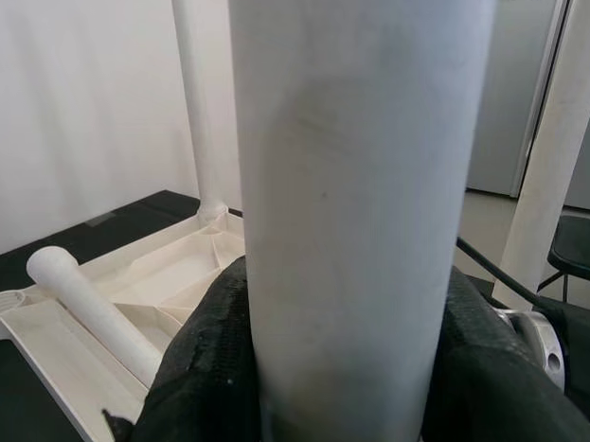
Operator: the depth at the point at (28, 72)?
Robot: 56.9 centimeters, roughly.
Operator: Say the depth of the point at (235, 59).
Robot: Estimated at 6.6 centimeters.
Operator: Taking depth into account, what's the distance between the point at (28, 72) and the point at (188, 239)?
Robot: Around 33.7 centimeters.
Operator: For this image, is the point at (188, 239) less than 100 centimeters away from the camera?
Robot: Yes
